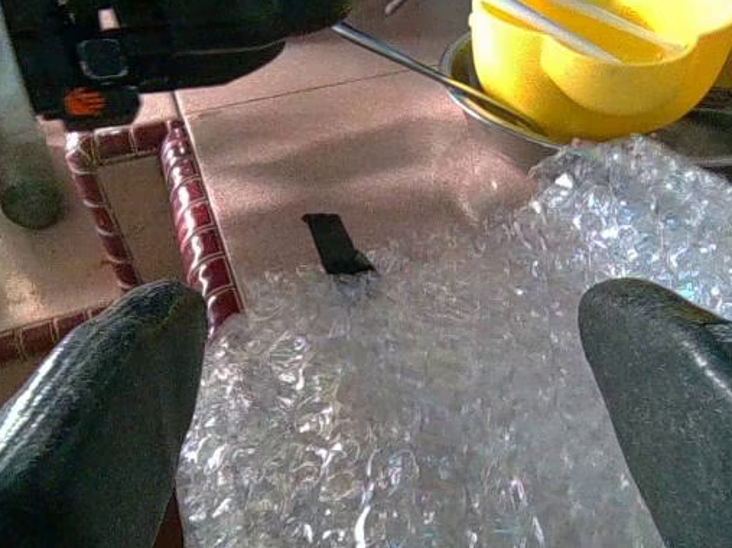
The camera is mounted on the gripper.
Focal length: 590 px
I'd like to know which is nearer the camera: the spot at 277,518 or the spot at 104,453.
the spot at 104,453
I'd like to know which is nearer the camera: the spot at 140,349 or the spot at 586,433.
the spot at 140,349
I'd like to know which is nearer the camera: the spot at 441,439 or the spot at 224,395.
the spot at 441,439
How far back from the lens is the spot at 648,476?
roughly 8.0cm
